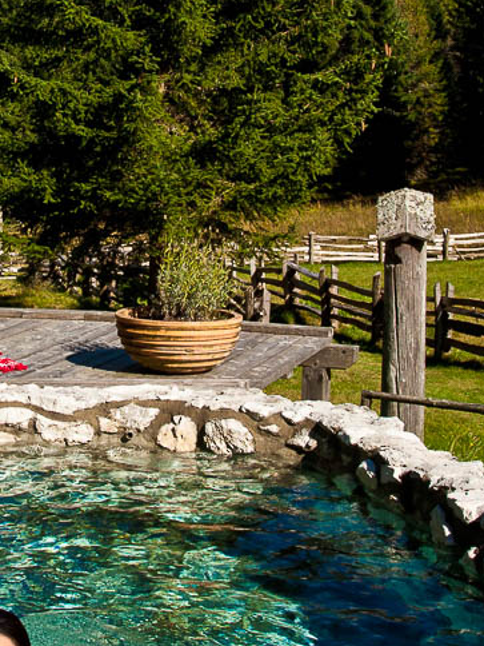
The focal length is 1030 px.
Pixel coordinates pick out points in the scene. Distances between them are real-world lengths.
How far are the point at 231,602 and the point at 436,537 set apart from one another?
1.29m

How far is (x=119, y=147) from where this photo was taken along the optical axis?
11.9m

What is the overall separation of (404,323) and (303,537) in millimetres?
2049

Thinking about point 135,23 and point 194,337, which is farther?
point 135,23

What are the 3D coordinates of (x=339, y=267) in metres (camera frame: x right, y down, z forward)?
(2.36, -1.41, 25.89)

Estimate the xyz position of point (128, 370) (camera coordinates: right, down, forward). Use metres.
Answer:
(-0.86, 0.35, 7.82)

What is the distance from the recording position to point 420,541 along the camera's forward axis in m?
5.74

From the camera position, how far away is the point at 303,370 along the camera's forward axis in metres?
7.99

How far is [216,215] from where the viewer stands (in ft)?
40.5

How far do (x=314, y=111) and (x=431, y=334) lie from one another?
452cm

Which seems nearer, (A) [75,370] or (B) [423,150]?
(A) [75,370]

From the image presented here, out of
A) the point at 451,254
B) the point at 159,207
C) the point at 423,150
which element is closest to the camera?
the point at 159,207

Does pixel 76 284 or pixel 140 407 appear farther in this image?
pixel 76 284

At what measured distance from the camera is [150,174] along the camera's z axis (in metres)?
11.6

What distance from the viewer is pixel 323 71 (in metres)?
12.5

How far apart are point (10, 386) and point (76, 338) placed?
2069 mm

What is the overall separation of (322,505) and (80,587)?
5.83ft

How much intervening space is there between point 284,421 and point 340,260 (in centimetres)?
2002

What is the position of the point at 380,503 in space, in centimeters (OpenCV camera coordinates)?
(78, 101, 625)

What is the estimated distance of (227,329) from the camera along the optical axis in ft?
25.2

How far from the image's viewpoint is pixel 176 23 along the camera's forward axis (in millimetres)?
11887

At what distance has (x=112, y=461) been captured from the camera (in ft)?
22.2

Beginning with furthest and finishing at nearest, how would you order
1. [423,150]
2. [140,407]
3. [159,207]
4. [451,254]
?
[423,150] > [451,254] > [159,207] > [140,407]
